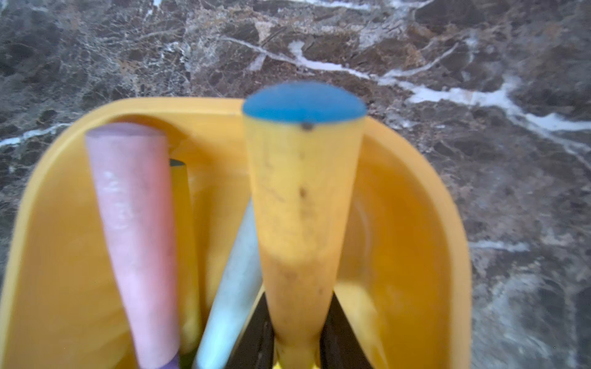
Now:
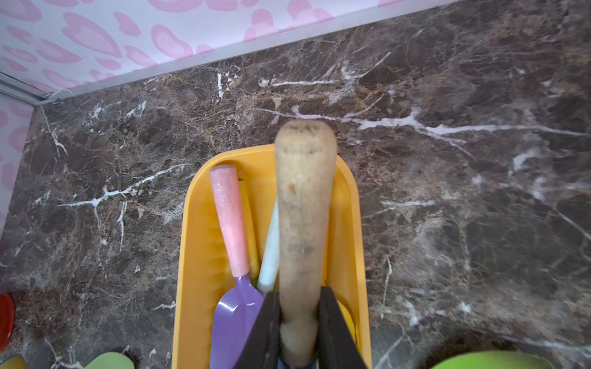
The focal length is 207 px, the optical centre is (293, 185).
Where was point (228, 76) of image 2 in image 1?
out of view
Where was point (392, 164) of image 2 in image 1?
[462, 171]
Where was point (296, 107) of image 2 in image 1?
[299, 45]
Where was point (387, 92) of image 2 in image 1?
[464, 42]
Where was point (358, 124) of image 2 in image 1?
[409, 93]
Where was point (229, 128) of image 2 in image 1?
[170, 68]
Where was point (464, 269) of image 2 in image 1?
[566, 365]
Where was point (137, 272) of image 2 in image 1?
out of view
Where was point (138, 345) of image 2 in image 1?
out of view
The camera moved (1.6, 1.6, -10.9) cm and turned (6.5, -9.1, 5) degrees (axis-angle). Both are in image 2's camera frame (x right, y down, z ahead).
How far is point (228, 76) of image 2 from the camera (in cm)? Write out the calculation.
Match in image 1: out of view, so can't triangulate
Depth ≈ 30.3 cm
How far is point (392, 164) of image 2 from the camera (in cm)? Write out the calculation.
Match in image 1: (462, 171)
Lens distortion: small
With the camera's turn undone = (462, 171) rotated by (-6.5, 9.1, -5) degrees = (523, 176)
Shift in x = 523 − 392 = 131 px
Pixels from centre = 523 − 293 = 230 px
Depth = (focal length × move right − pixels from centre × move ahead) ÷ shift = (207 × 1.6 − 230 × (-10.9)) ÷ 131 = (331.2 − (-2507)) ÷ 131 = 2838.2 ÷ 131 = 21.7 cm
